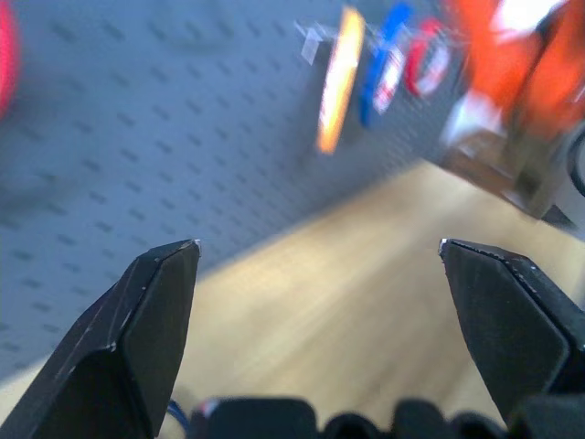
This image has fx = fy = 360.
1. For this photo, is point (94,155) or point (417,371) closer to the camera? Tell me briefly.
Point (94,155).
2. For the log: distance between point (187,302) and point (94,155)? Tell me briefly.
I get 166mm.
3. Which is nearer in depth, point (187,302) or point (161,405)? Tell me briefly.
point (161,405)
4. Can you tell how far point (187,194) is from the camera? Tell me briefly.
I'd estimate 291mm.
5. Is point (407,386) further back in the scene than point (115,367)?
Yes.
